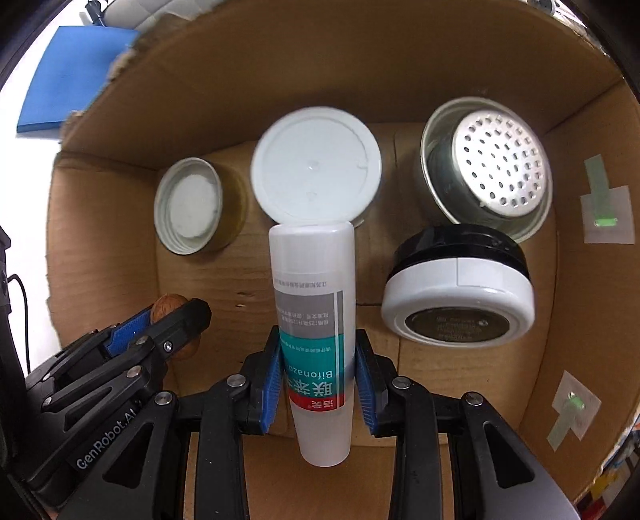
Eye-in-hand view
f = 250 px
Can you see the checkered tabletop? no
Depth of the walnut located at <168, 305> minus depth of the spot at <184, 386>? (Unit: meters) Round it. about -0.05 m
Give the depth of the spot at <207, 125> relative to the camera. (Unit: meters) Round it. about 0.10 m
